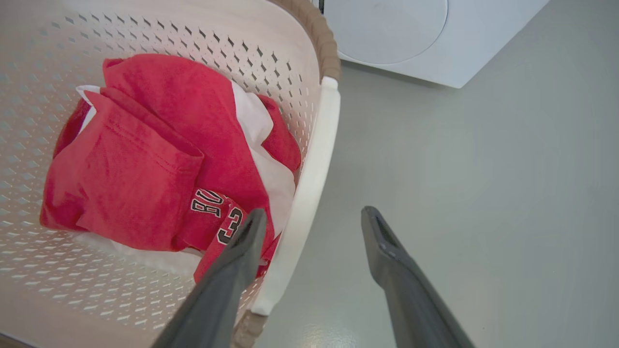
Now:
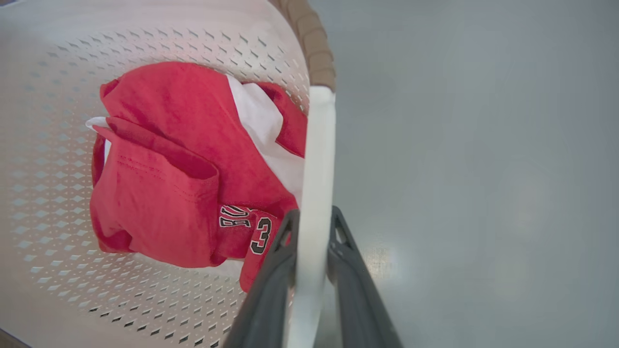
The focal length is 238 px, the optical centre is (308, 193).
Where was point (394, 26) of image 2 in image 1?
[360, 115]
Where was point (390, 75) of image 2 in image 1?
[350, 162]
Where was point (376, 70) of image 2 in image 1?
[337, 153]
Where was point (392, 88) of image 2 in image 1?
[351, 175]
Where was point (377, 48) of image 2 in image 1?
[341, 132]
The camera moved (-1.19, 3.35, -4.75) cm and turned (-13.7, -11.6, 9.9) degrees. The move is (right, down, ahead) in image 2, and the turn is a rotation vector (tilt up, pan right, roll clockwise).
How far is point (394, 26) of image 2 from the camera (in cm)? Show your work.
Match in image 1: (360, 115)
Lens distortion: small
Without the rotation = (360, 115) rotated by (13.7, 11.6, -9.9) degrees = (401, 22)
Shift in x = 401 - 394 = 7 px, too small to triangulate
Depth ~ 26.1 cm
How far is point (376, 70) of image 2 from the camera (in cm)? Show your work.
Match in image 1: (337, 153)
Lens distortion: small
Without the rotation = (337, 153) rotated by (13.7, 11.6, -9.9) degrees = (378, 78)
Shift in y = 78 - 70 = 8 px, too small to triangulate
Depth ~ 27.0 cm
